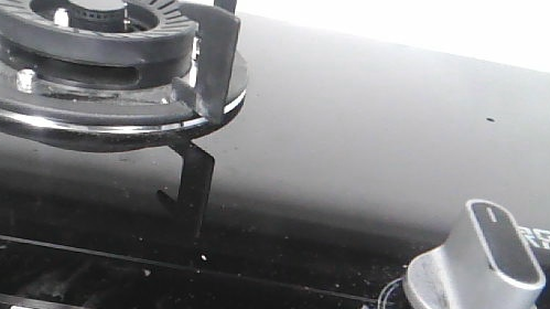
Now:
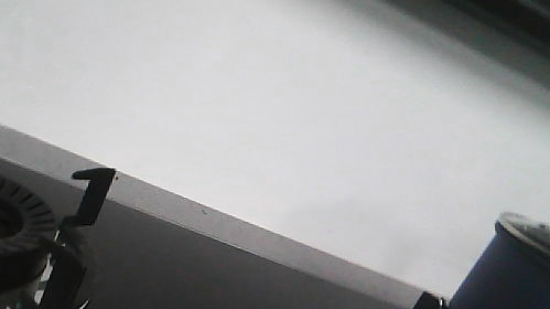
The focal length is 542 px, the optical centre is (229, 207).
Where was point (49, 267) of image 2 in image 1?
[195, 61]
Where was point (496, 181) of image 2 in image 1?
out of view
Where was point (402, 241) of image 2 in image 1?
out of view
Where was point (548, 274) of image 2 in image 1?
out of view
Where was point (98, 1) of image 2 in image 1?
out of view
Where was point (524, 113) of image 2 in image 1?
out of view
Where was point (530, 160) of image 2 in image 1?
out of view
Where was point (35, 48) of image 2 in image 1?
out of view
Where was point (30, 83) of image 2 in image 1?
out of view
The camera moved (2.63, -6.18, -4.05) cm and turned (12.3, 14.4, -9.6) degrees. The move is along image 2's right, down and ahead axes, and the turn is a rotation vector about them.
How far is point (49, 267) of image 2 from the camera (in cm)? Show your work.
Same point in image 1: (195, 61)
Lens distortion: small
Without the rotation = (195, 61) rotated by (-12.3, -14.4, 9.6) degrees = (73, 162)
Shift in y = 162 - 267 = -105 px
Pixels from centre = 162 - 207 = -45 px
Depth = (focal length × move down - pixels from centre × move ahead) / shift = (542 × (-6.18) - (-45) × (-4.05)) / (-105) = (-3349.56 - 182.25) / (-105) = -3531.81 / (-105) = 33.6 cm
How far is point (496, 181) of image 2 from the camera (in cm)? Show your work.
Same point in image 1: out of view, so can't triangulate
Depth ≈ 64.2 cm
